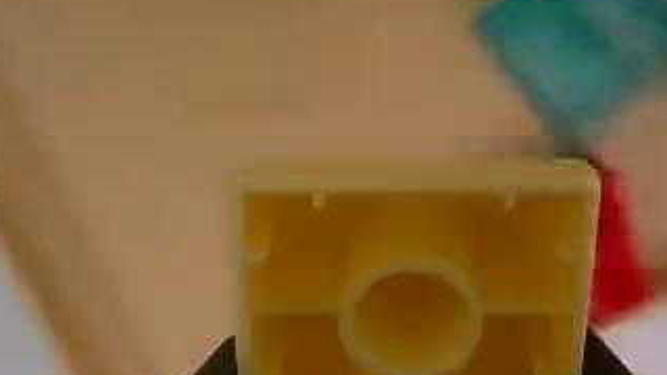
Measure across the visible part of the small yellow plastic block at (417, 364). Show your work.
True size: about 3.3 cm
Opposite edges: (240, 364), (580, 364)
Size in pixels = 580 - 240 = 340 px
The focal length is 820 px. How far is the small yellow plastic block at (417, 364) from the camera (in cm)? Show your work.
Depth = focal length * true size / size in pixels = 820 * 3.3 / 340 = 8.0 cm
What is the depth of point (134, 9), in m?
0.168
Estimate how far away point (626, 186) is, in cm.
19.2
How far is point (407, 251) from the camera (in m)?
0.073
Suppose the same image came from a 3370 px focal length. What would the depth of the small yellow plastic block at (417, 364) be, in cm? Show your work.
Depth = focal length * true size / size in pixels = 3370 * 3.3 / 340 = 32.7 cm
